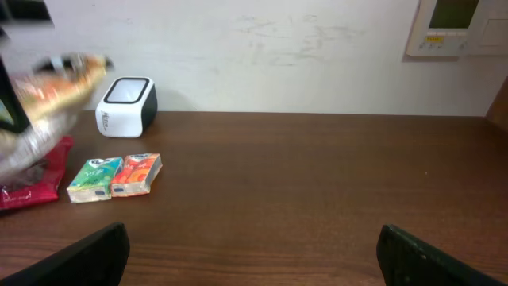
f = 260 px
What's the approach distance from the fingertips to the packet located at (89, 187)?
21.1 centimeters

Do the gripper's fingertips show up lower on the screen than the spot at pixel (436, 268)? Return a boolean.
false

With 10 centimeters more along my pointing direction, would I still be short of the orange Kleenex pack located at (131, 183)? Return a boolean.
true

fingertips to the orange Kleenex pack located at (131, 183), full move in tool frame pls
16.5 centimeters to the left / 12.5 centimeters down / 22.2 centimeters forward

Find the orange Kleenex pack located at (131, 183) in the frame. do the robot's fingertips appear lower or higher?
lower

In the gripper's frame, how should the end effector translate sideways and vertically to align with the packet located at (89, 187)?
21.8 centimeters to the left / 12.6 centimeters down

